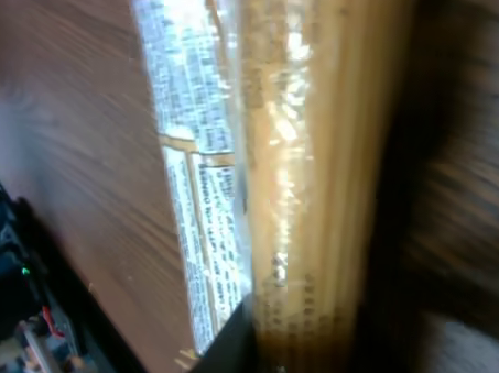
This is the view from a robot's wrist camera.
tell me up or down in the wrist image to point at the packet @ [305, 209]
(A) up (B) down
A
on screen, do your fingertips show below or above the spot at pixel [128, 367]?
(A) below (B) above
B
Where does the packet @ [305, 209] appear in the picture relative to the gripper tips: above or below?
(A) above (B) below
A
